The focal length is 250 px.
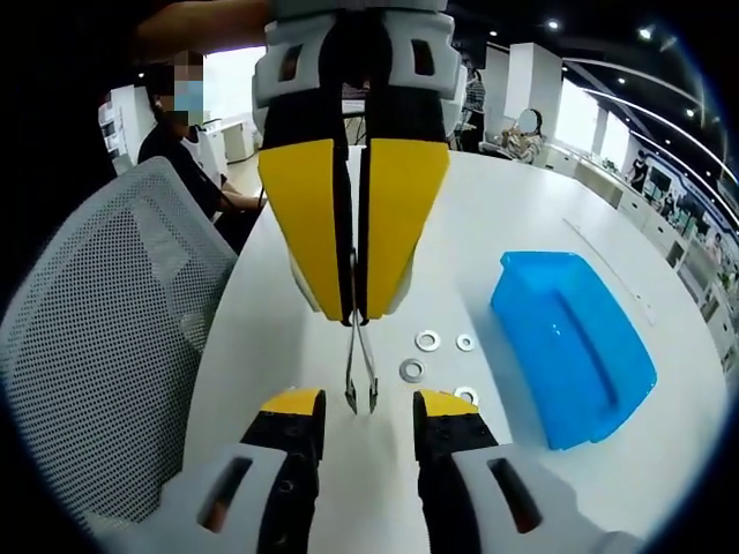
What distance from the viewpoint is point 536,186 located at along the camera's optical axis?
0.519 metres

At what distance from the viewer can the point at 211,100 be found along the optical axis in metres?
2.710

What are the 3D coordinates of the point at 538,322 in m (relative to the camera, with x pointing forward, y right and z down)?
(0.141, 0.118, 0.028)

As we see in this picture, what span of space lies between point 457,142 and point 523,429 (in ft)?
8.073

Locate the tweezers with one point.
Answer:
(351, 391)

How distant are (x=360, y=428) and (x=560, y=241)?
15.71 inches

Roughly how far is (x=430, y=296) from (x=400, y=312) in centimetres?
3.5

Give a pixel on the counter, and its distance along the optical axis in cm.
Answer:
[486, 232], 30.8 cm

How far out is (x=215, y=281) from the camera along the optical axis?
0.229 metres

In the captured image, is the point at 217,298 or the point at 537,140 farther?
the point at 537,140

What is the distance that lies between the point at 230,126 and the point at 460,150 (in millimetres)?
3268

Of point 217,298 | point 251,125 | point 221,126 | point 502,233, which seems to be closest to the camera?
point 217,298

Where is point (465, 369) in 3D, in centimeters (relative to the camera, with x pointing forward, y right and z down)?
(16.4, 7.1, 6.5)

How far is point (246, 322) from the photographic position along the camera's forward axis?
0.622 feet

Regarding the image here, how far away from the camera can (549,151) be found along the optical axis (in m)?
2.384

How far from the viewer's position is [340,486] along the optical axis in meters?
0.104

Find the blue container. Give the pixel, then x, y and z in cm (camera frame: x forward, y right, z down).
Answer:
(573, 336), at (17.7, 20.1, 5.4)

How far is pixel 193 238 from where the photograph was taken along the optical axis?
0.204 m

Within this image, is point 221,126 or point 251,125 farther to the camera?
point 251,125

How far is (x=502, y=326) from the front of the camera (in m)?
0.190
